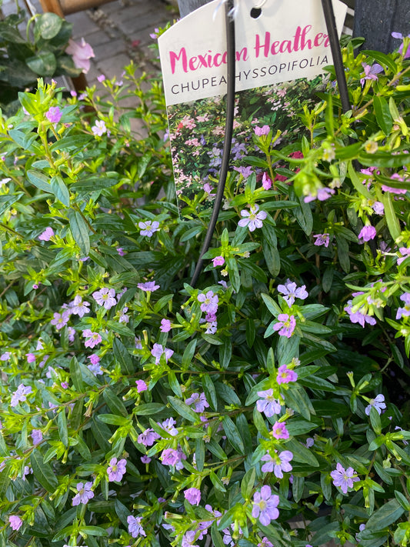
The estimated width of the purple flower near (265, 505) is 12 mm.
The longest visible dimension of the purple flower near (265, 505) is 20 mm.
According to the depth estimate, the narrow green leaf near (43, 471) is 399 mm from the camera.
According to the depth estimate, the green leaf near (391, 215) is 353 mm from the camera.
